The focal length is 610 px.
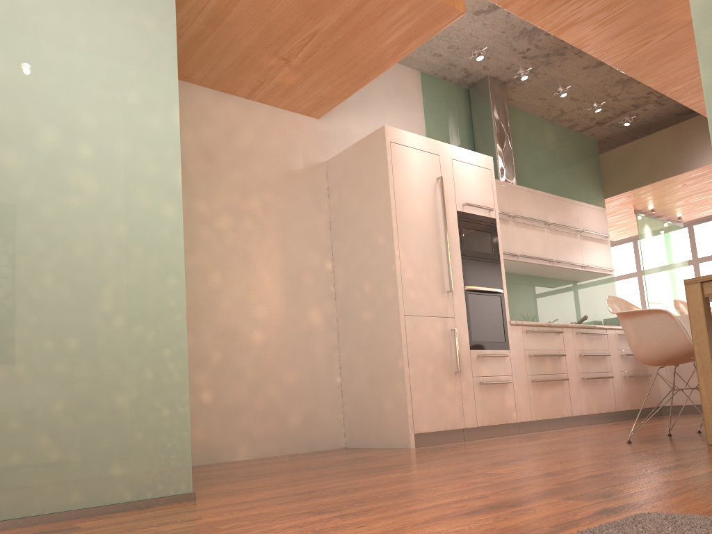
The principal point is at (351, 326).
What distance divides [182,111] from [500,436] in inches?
129

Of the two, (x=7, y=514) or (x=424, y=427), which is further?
(x=424, y=427)

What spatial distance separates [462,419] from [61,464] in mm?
2990

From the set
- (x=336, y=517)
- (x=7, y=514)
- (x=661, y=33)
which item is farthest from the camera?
(x=661, y=33)

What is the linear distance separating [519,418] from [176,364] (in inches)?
128

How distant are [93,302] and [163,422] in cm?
49

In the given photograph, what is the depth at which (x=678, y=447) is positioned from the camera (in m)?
2.94

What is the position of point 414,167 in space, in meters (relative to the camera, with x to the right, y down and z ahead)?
(0.46, -1.16, 4.50)

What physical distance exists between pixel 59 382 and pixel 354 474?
4.26 feet

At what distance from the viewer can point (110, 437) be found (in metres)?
2.11

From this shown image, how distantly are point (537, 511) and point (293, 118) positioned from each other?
3.96 metres

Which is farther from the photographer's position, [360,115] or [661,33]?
[360,115]

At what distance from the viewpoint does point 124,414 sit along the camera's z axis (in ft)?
7.06

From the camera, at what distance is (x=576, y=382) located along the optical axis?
17.6 feet

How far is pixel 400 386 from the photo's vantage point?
4.17 meters

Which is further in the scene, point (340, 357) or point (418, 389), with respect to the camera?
point (340, 357)

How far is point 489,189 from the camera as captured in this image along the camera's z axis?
501 centimetres

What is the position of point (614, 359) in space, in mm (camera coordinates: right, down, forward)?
(2484, 307, 5803)

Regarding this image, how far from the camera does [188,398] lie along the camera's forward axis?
2.30 meters

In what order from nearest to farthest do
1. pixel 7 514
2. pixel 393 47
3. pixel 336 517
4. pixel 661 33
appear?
pixel 336 517
pixel 7 514
pixel 393 47
pixel 661 33

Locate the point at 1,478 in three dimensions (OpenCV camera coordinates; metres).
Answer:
(-1.08, 0.47, 1.90)

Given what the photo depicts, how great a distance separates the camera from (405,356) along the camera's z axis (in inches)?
164

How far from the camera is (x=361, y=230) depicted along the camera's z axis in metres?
4.55
